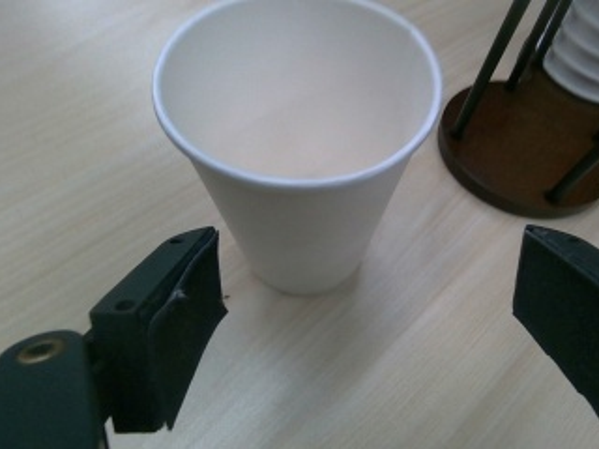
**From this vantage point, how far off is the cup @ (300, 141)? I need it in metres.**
Approximately 0.186 metres.

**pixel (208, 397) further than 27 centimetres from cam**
No

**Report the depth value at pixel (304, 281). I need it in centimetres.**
17.9 centimetres.

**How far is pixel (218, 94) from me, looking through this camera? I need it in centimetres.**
Somewhere near 15.2 centimetres.

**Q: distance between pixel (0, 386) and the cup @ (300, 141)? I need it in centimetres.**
Just about 14.7 centimetres.

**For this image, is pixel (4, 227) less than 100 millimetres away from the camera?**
No

